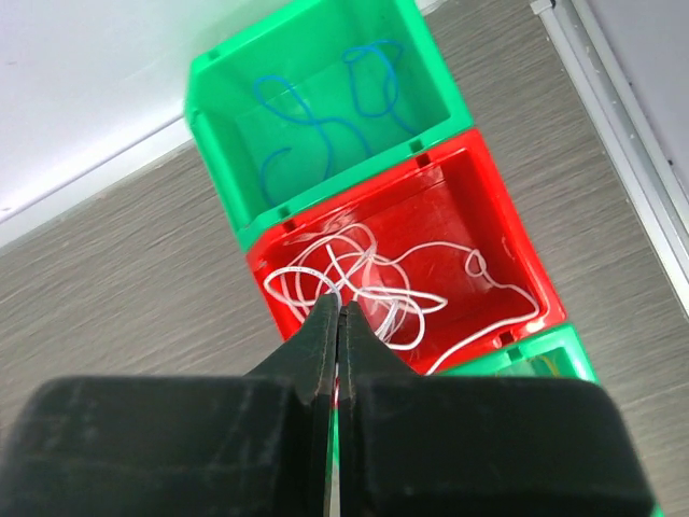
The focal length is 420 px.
Looking through the camera, pixel column 578, row 214 is about 30.3cm away.
Measured in 3D, the distance from pixel column 553, row 269 to pixel column 100, row 33 is 33.9cm.
Seen from the camera, pixel column 592, row 427 lies at a depth of 3.3cm.
Looking through the camera, pixel column 120, row 364 is about 37.5cm away.
The estimated depth of pixel column 642, row 134 from the camera is 31.5cm.
Relative to the camera, pixel column 100, row 33 sits at a depth of 25.4cm.
Of pixel column 95, row 21 and pixel column 553, row 269, the more distant from the viewpoint is pixel column 553, row 269.
